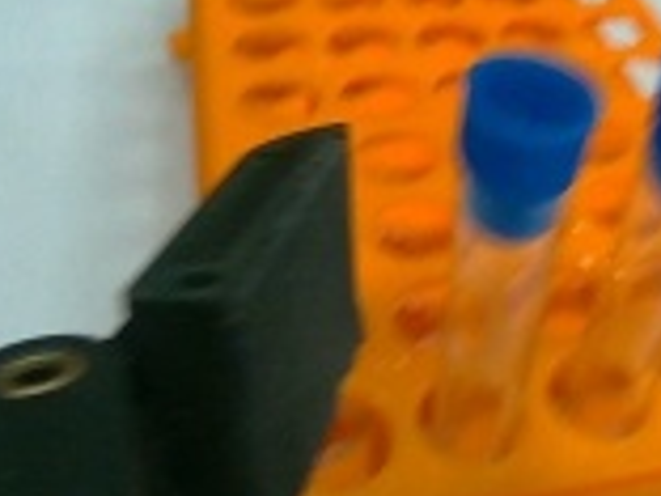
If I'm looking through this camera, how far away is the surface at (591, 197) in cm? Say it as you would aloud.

nineteen centimetres

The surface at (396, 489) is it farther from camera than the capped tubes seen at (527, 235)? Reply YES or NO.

YES

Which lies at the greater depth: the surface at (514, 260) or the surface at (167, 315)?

the surface at (514, 260)

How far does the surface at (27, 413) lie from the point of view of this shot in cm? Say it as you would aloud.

seven centimetres

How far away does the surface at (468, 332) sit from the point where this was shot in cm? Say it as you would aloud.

thirteen centimetres

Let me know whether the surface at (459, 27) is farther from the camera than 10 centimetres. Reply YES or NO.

YES

